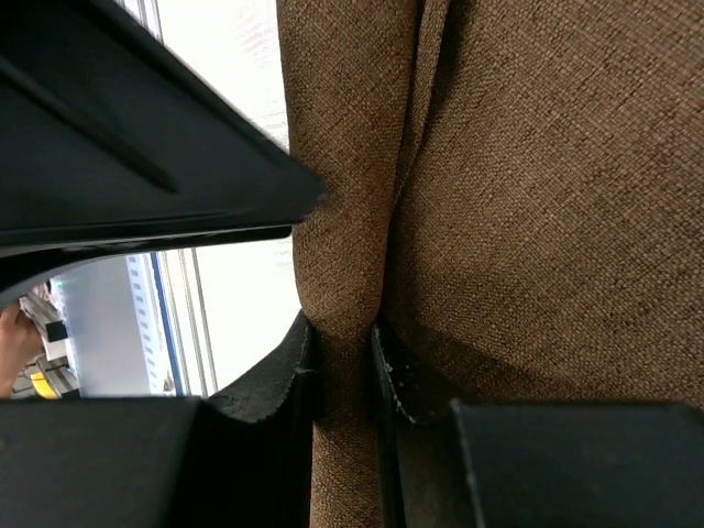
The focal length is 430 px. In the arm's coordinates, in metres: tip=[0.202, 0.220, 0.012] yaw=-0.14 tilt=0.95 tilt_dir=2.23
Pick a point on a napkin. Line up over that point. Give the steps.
Napkin: pixel (343, 275)
Where the gripper would land: (357, 319)
Gap right in the picture ≈ 0.015 m (as if seen from straight overhead; perspective puts the point's pixel left of the landing spot)
Gap up in the picture ≈ 0.023 m
Picture right, in the arm's axes = (cos(yaw), sin(yaw)) = (cos(-0.14), sin(-0.14)) = (0.990, -0.140)
Picture up, in the arm's axes = (-sin(yaw), cos(yaw)) = (0.140, 0.990)
Move = gap right · picture right + gap up · picture up = 0.015 · (0.990, -0.140) + 0.023 · (0.140, 0.990) = (0.018, 0.021) m
New position = tip + move = (0.202, 0.220) + (0.018, 0.021) = (0.220, 0.241) m
Distance to move = √(0.018² + 0.021²) = 0.028 m
Lined up before moving (within 0.02 m)? 0.028 ≥ 0.02, so no
